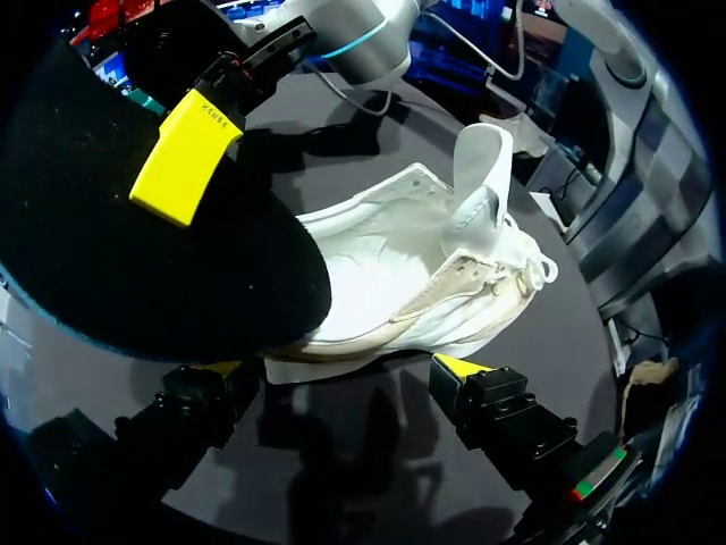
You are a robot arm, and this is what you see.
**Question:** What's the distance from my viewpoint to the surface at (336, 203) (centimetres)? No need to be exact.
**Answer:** about 27 centimetres

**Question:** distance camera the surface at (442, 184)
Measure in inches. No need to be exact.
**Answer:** about 5 inches

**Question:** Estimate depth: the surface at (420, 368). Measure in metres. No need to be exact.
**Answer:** about 0.18 metres

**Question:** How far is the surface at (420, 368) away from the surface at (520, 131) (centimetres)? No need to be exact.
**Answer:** about 212 centimetres

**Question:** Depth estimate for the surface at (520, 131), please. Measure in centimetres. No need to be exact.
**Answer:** about 135 centimetres

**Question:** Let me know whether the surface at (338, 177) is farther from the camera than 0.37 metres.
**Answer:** no

